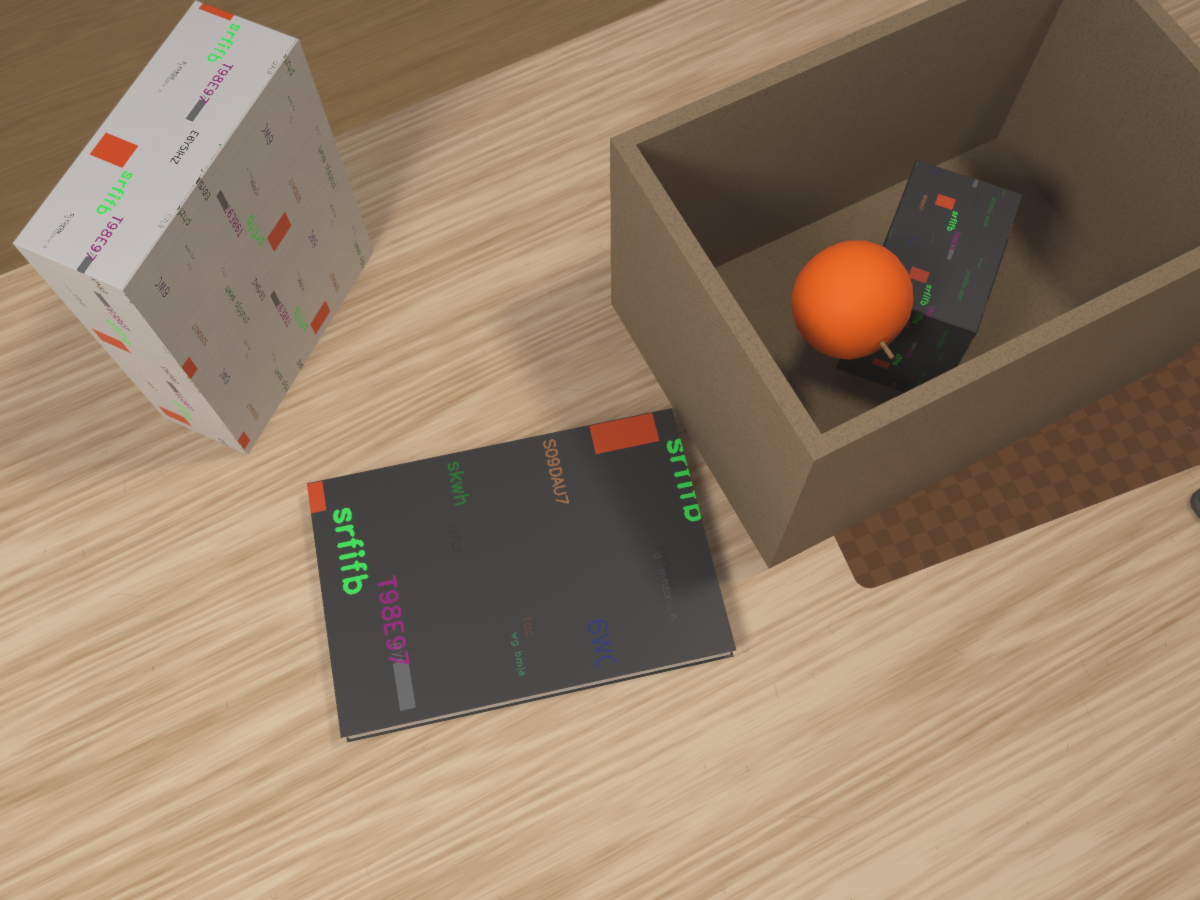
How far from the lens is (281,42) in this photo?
1.939 feet

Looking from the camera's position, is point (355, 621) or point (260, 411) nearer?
point (355, 621)

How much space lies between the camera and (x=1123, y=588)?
0.685 metres

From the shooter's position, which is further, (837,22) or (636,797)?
(837,22)

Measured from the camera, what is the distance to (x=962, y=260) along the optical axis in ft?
2.160

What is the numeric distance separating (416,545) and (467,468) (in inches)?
2.16

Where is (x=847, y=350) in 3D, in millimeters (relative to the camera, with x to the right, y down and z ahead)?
(128, -51, 612)

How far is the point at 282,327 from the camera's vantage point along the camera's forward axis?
2.292ft

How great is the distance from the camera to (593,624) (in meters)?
0.663

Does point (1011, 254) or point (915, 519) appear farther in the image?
point (1011, 254)

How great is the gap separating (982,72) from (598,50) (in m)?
0.269

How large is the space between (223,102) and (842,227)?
1.303 feet

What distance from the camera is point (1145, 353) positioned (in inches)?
26.77

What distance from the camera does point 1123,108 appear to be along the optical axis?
67.8 centimetres

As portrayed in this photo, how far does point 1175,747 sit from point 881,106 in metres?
0.396

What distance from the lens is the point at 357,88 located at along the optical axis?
1.982m

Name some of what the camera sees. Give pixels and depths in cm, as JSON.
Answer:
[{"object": "box", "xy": [207, 226], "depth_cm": 58.2}]

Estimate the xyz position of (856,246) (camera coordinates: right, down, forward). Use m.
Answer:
(0.131, -0.104, 0.605)
